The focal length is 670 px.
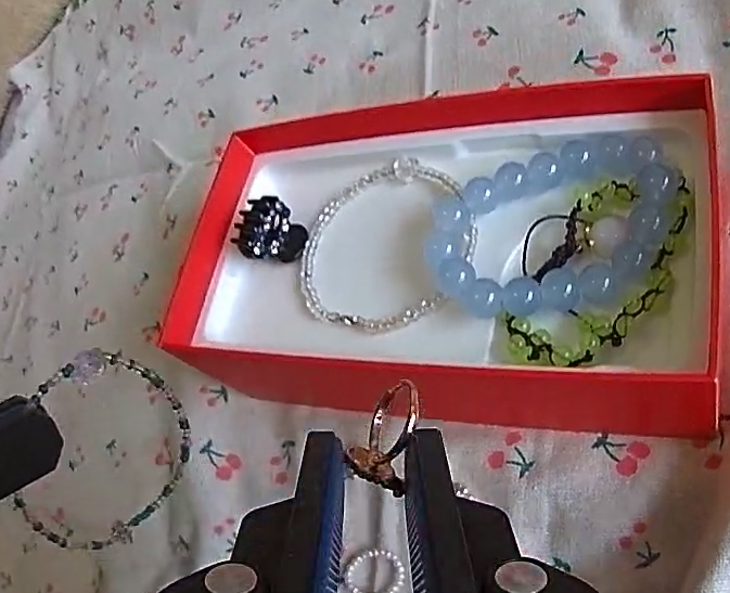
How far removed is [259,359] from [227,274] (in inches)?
2.11

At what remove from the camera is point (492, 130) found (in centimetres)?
21.2

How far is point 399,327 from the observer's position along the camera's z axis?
20.9 centimetres

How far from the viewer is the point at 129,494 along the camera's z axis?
0.909 feet

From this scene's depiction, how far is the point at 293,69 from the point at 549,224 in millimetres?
187

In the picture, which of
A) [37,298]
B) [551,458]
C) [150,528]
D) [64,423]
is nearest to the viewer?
[551,458]

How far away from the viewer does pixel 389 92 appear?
296 mm

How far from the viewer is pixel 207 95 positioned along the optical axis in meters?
0.351

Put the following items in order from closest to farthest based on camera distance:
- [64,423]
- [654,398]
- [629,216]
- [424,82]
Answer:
[654,398] → [629,216] → [424,82] → [64,423]

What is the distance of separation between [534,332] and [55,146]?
17.23 inches

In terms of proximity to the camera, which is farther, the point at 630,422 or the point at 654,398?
the point at 630,422

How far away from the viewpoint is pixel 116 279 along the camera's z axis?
34.0 centimetres

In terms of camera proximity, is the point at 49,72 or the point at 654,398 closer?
the point at 654,398

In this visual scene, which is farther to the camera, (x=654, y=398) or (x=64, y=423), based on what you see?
(x=64, y=423)

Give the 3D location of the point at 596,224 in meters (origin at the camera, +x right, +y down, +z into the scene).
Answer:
(0.066, -0.020, 0.183)

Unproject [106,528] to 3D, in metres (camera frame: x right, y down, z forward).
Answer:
(-0.118, 0.106, 0.277)

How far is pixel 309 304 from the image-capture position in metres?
0.228

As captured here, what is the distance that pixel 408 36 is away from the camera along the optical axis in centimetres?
30.2

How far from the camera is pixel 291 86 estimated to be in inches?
12.87

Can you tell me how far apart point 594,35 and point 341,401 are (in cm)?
17.7

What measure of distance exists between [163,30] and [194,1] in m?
0.035

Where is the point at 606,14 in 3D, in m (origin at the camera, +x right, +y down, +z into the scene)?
(0.101, -0.118, 0.250)

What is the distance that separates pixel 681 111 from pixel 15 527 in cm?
36.5
